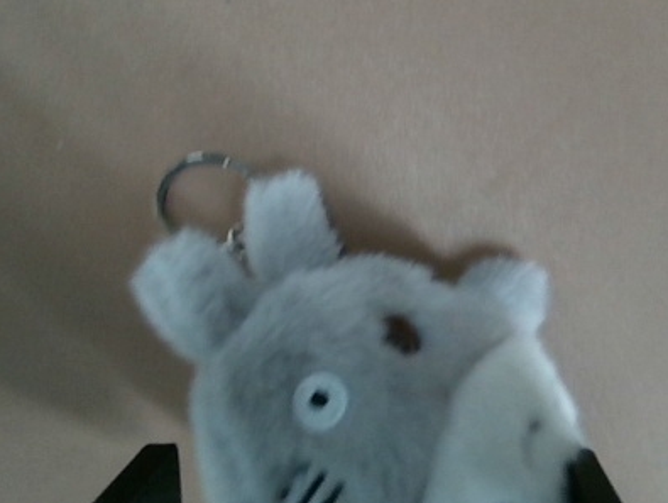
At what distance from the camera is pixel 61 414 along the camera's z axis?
167 mm

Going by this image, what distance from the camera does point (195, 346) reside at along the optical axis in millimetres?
149

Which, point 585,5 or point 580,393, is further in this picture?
point 580,393

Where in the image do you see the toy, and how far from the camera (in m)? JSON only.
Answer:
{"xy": [371, 451], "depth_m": 0.133}

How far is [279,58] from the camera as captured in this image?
5.83 inches

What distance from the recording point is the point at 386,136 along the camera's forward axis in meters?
0.158

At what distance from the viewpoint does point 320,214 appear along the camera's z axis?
157 mm

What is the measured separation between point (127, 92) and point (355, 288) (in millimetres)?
65

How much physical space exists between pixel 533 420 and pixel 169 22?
0.115 metres

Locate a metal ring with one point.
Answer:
(198, 187)

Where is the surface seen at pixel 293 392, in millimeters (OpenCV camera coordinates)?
(-8, 29, 138)

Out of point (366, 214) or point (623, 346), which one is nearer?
point (366, 214)

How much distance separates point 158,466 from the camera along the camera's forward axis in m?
0.148

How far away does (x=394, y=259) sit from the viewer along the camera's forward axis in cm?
16.8

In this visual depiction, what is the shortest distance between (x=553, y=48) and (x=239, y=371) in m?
0.107

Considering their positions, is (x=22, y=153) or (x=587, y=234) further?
(x=587, y=234)

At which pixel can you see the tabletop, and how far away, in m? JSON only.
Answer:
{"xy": [624, 78], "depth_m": 0.163}

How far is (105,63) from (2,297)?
0.188 feet

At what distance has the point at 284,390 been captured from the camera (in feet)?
0.453

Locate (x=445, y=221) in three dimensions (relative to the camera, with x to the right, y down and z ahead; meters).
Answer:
(0.029, -0.008, 0.168)
